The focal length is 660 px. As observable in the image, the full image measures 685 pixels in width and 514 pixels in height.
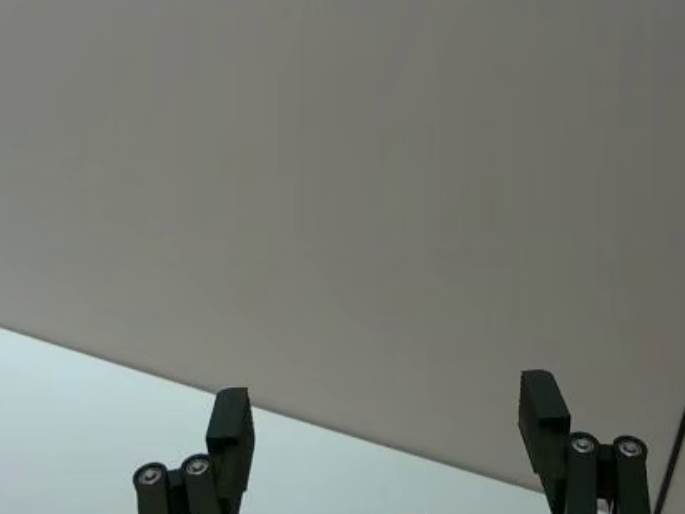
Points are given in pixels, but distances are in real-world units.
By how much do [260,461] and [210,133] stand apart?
8.60 inches

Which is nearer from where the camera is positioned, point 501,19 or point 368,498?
point 501,19

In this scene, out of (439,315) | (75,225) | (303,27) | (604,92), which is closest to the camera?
(604,92)

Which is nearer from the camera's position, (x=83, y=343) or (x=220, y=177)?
(x=220, y=177)

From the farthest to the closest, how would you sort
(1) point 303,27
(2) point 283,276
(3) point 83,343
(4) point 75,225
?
(3) point 83,343, (4) point 75,225, (2) point 283,276, (1) point 303,27

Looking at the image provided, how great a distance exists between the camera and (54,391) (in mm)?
497

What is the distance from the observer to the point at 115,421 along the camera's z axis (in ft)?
1.554

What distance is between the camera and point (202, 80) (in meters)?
0.399

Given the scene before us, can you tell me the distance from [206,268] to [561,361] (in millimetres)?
242

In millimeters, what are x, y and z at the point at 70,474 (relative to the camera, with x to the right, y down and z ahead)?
(-172, 137, 431)

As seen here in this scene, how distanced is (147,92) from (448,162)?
0.200 meters

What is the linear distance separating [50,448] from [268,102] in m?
0.270

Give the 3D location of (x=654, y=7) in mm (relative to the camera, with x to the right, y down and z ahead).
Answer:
(144, -115, 287)

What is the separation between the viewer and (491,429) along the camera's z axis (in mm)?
429

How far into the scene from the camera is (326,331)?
447mm

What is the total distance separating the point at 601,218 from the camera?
0.341 meters

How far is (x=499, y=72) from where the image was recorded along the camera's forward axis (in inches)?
12.93

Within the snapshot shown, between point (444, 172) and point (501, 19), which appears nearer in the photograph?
point (501, 19)

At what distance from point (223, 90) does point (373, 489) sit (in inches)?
10.60

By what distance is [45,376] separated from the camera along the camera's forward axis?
1.677 ft

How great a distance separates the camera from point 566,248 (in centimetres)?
35.6

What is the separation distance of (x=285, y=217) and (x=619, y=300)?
8.08 inches

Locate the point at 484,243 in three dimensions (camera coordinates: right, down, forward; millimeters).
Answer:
(82, -8, 374)
